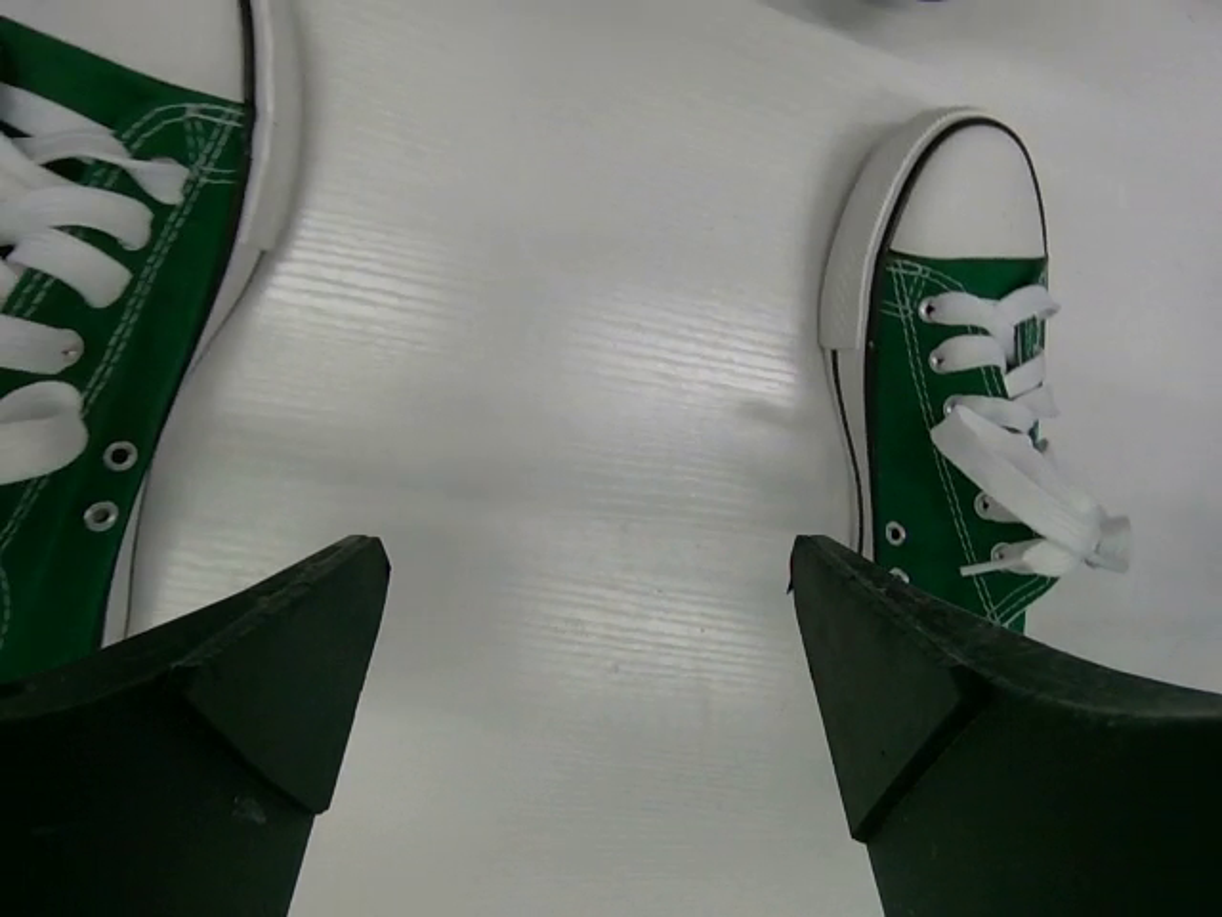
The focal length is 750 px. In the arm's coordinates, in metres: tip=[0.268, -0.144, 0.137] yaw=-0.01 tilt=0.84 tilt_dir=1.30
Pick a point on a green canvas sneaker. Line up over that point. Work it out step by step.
Green canvas sneaker: at (936, 310)
Where the gripper would land: (506, 487)
Gap right in the picture ≈ 0.143 m
Gap up in the picture ≈ 0.060 m
Picture right, in the arm's axes = (cos(yaw), sin(yaw)) = (cos(-0.01), sin(-0.01)) = (1.000, -0.010)
Picture up, in the arm's axes = (-sin(yaw), cos(yaw)) = (0.010, 1.000)
Move = gap right × picture right + gap up × picture up = 0.143 × (1.000, -0.010) + 0.060 × (0.010, 1.000) = (0.144, 0.059) m
Target = tip + move = (0.268, -0.144) + (0.144, 0.059) = (0.412, -0.085) m
Distance to move = √(0.144² + 0.059²) = 0.156 m
Lined up before moving (within 0.02 m)? 0.156 ≥ 0.02, so no
